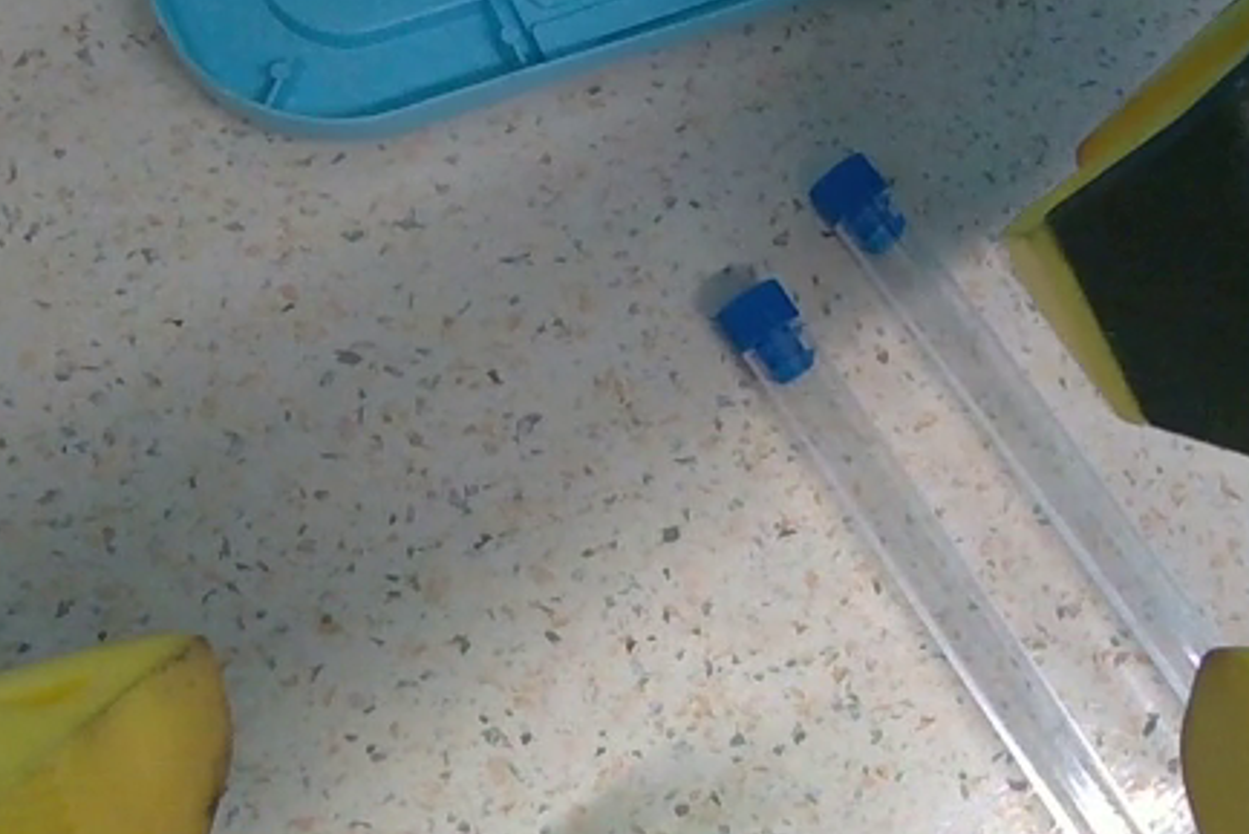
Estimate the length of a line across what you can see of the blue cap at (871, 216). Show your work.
Actual size ~ 2.1 cm
Edges: (827, 173), (895, 240)
Apparent size = sqrt((895 - 827)**2 + (240 - 173)**2) = 95 px
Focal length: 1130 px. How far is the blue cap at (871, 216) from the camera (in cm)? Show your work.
Distance = focal length * actual size / apparent size = 1130 * 2.1 / 95 = 25.0 cm
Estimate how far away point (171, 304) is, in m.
0.222
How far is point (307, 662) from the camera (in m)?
0.207
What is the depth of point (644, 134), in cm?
25.6
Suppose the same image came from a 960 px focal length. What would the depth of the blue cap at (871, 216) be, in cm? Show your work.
Distance = focal length * actual size / apparent size = 960 * 2.1 / 95 = 21.2 cm
